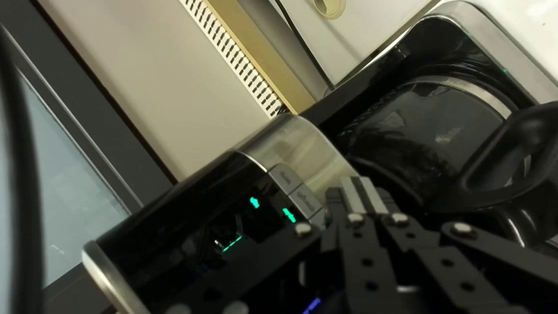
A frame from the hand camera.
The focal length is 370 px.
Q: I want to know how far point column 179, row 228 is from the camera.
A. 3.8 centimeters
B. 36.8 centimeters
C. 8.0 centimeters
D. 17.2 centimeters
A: D
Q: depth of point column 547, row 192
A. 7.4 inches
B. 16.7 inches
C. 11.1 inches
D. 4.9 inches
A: A
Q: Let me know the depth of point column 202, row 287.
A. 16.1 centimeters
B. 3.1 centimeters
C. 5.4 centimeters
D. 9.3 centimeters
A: D
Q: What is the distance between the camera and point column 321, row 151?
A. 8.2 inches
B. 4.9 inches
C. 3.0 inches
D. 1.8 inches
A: A
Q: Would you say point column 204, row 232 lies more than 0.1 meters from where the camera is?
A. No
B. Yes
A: B
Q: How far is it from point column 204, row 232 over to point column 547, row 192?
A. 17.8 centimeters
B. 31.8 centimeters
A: A
